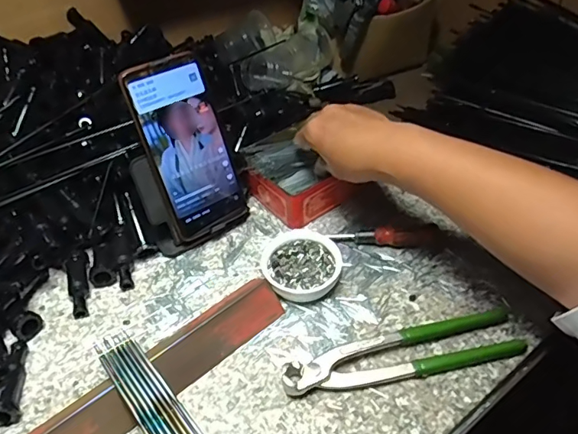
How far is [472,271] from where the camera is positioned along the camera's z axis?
0.472m

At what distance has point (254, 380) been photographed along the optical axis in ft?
1.319

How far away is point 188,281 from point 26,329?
0.146m

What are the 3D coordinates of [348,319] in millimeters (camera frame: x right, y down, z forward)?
(53, 91, 440)

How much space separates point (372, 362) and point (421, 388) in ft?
0.141

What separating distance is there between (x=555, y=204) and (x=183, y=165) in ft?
1.036

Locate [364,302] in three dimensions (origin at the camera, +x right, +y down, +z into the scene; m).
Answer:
(0.069, 0.079, 0.454)

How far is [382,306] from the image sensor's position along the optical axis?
0.450 metres

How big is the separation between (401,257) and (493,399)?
0.498ft

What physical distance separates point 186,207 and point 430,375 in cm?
26.8

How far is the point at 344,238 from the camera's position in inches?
19.89

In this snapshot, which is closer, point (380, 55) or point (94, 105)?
point (94, 105)

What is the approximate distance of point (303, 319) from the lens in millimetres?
441

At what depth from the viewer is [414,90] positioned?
0.775 metres

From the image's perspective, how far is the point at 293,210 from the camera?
50.9 cm

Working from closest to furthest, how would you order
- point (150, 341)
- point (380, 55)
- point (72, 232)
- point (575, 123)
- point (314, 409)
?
point (314, 409)
point (150, 341)
point (72, 232)
point (575, 123)
point (380, 55)

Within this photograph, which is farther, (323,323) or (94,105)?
(94,105)

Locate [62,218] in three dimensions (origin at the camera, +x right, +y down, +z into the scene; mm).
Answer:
(-222, 1, 483)

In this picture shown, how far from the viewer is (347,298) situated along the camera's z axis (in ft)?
1.501

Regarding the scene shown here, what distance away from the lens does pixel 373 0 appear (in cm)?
69.8

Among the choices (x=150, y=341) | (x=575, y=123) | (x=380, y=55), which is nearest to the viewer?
(x=150, y=341)

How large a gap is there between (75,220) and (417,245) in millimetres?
341

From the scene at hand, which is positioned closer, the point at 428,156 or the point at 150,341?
the point at 428,156
